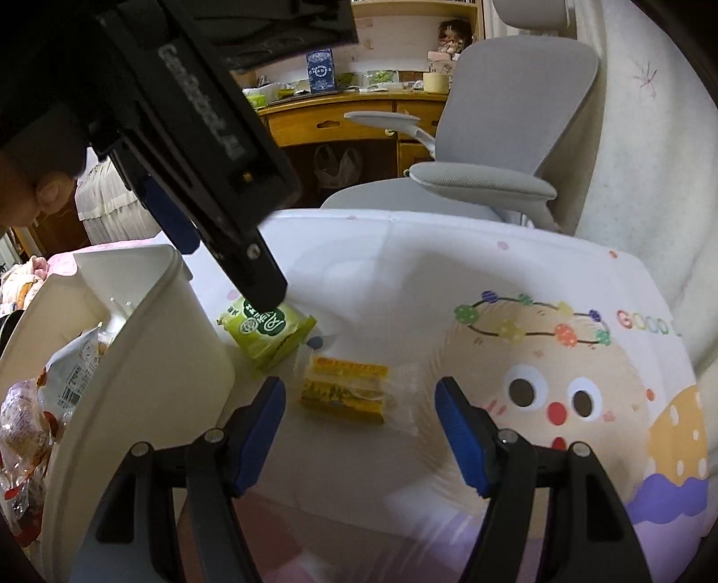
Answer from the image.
closest between the spot at (295, 489) and the spot at (428, 259): the spot at (295, 489)
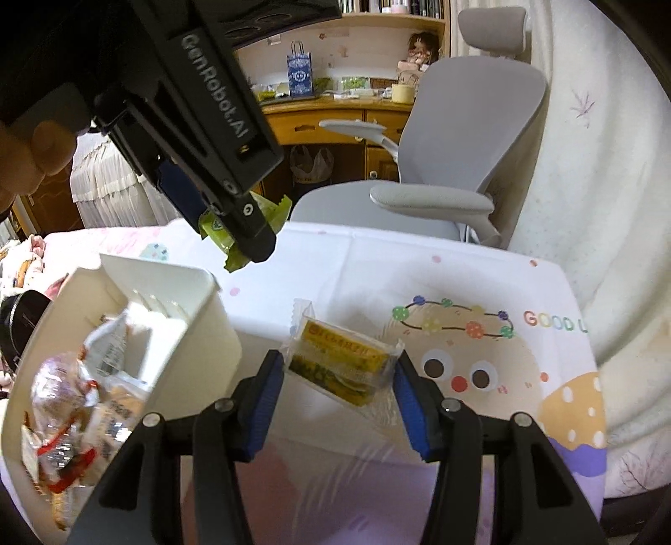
closest between the spot at (507, 242) and the spot at (503, 290): the spot at (503, 290)
